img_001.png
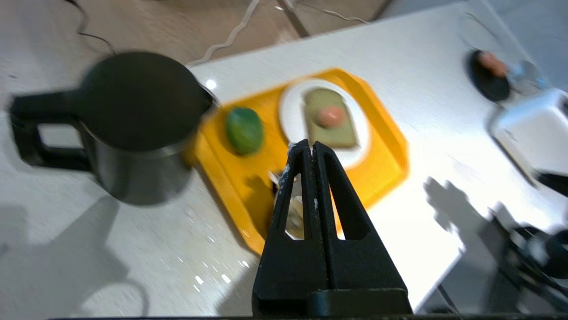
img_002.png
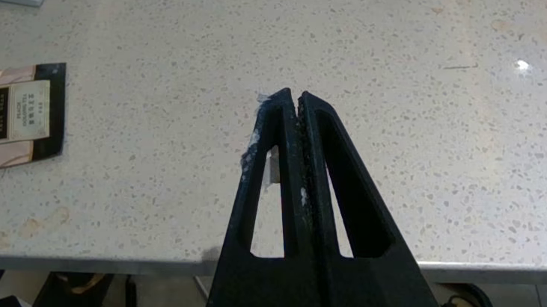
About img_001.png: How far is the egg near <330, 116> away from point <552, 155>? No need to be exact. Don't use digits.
Sixty-seven centimetres
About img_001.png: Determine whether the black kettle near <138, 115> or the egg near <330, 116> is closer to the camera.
The black kettle
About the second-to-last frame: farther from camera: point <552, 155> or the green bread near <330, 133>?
Point <552, 155>
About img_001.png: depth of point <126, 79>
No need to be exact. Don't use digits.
Thirty centimetres
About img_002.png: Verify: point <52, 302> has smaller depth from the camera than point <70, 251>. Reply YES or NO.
NO
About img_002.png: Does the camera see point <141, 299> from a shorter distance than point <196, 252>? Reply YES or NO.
NO
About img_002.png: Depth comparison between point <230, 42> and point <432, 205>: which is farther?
Point <230, 42>
